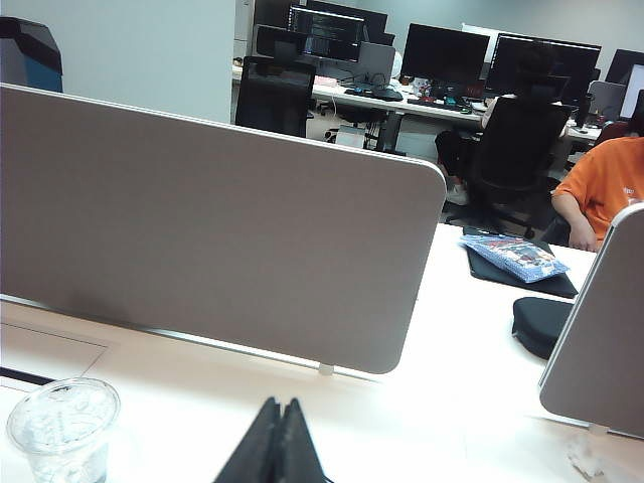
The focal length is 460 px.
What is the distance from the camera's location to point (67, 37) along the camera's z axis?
4.379 feet

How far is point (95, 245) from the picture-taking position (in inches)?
25.54

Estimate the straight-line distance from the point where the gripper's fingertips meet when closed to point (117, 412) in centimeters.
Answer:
42.9

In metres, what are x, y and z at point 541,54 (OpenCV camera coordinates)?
(1.353, -1.171, 2.907)

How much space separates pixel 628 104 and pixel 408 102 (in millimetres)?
1766

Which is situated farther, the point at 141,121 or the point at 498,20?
the point at 498,20

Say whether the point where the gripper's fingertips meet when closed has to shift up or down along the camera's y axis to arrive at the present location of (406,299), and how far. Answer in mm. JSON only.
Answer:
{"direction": "down", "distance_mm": 42}

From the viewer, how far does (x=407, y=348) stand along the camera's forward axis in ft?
2.55

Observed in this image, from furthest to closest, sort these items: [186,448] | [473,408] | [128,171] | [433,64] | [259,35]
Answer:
[433,64], [259,35], [473,408], [128,171], [186,448]

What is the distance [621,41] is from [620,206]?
3765 millimetres

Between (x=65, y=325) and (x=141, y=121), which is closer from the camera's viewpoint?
(x=141, y=121)

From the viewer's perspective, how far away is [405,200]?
0.55m

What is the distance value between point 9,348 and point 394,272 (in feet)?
1.80

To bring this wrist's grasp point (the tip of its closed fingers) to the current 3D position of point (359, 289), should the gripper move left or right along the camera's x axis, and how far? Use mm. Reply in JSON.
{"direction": "right", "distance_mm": 52}

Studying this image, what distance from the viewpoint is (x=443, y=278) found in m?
1.03

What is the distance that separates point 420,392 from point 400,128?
10.605ft

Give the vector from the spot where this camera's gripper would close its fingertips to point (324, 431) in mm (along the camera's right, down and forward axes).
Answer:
(5, 212, 503)

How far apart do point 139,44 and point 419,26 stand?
2565 mm

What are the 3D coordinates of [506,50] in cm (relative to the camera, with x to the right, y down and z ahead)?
(129.3, -136.8, 332.6)

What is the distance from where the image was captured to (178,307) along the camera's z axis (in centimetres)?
67.5

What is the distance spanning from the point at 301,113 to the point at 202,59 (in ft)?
3.92

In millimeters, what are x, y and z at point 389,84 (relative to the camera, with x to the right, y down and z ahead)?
(523, -1313, 3861)

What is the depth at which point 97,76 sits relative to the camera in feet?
4.75

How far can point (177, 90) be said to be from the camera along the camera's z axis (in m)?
1.72

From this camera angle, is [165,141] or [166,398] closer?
[165,141]

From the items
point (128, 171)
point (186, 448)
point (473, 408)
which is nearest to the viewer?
point (186, 448)

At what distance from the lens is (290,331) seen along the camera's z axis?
663mm
